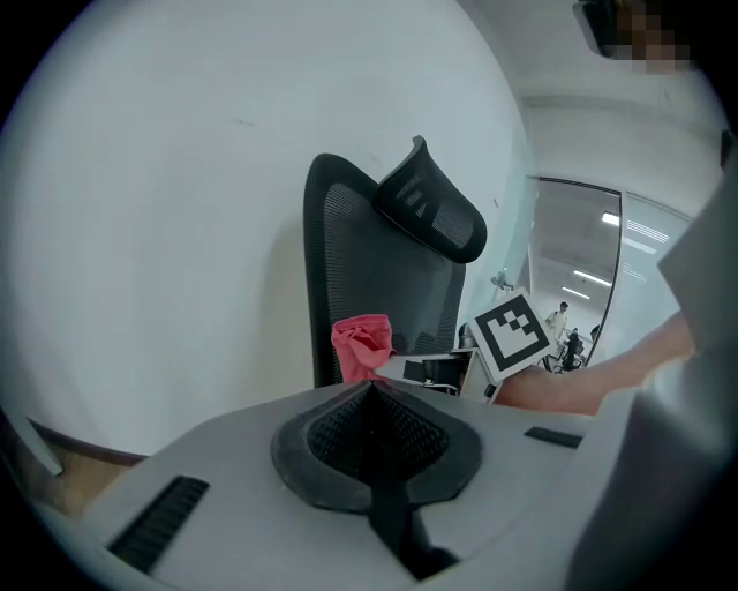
- Please determine how far apart the cloth located at 360,343 and the chair located at 370,277 are.
(A) 21.5 centimetres
(B) 13.2 centimetres
- B
- Report the depth difference of the cloth located at 360,343 with respect to the spot at 337,411.
(A) 12.3 centimetres
(B) 5.7 centimetres
- A
- The spot at 250,263 to the spot at 230,357, how far?
(A) 18.9 centimetres
(B) 8.7 centimetres
(C) 4.0 centimetres
(D) 41.4 centimetres
- A
- Please tell me the depth of the chair located at 370,277 as seen from the camera.
(A) 62.5 centimetres
(B) 29.5 centimetres
- B
- How far into the scene is the spot at 230,191, counting from the camera?
(A) 21.3 centimetres
(B) 44.3 centimetres
- A
- Find the distance between the spot at 340,286 and the camera.
(A) 25.9 centimetres
(B) 12.4 centimetres
(C) 6.0 centimetres
(D) 2.9 centimetres
- A
- From this vantage point, how far off is the spot at 294,165?
(A) 13.0 centimetres
(B) 25.8 centimetres
(C) 6.5 centimetres
(D) 3.3 centimetres
- B
- I need to know: is the spot at 408,229 over 47 centimetres from the camera?
(A) Yes
(B) No
- B
